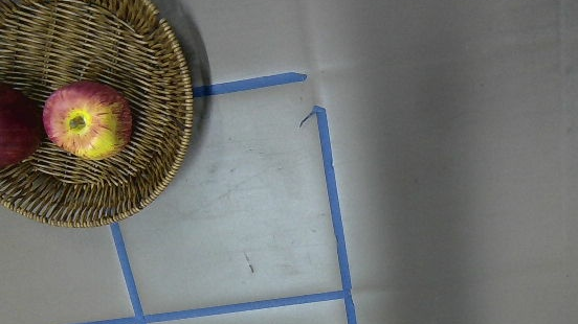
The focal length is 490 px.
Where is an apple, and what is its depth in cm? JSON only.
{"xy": [87, 116], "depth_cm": 42.8}
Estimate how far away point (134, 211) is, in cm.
48.0
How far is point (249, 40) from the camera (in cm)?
46.8
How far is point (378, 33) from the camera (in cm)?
46.5
